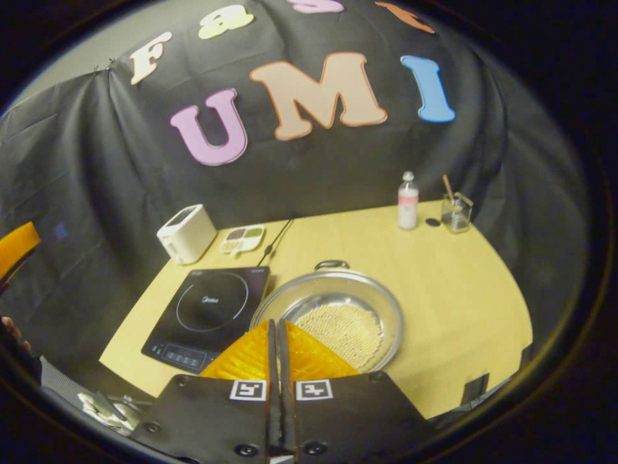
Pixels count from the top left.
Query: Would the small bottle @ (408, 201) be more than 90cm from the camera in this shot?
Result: no
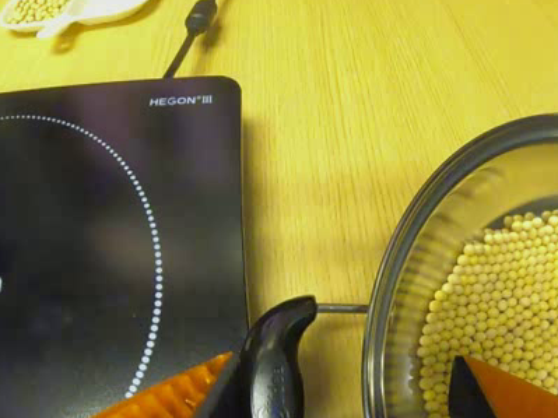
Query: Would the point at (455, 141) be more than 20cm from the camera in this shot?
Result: yes
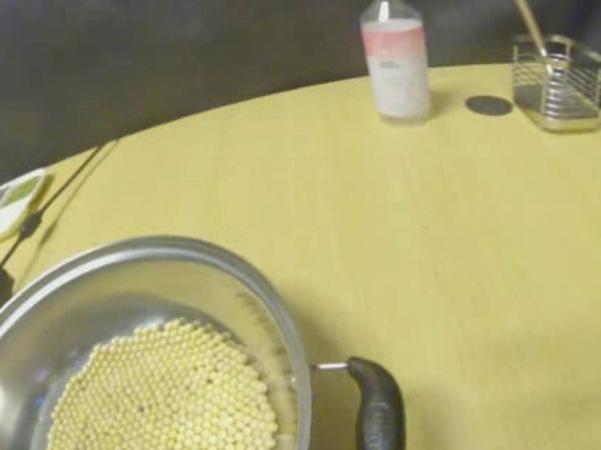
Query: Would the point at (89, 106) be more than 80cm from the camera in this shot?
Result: no
